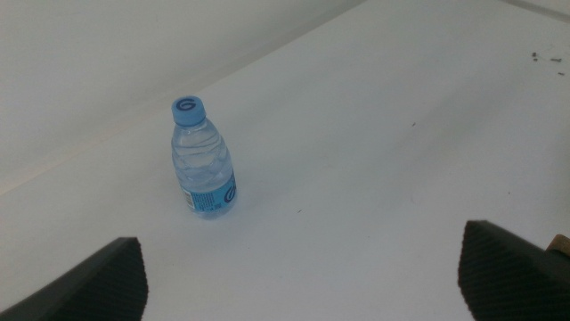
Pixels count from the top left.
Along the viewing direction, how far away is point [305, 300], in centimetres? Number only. 43.9
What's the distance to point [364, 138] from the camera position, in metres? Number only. 0.598
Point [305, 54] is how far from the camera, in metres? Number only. 0.752
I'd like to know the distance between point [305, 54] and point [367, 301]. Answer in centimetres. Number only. 47.4
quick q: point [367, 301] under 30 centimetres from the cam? no
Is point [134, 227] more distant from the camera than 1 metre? no
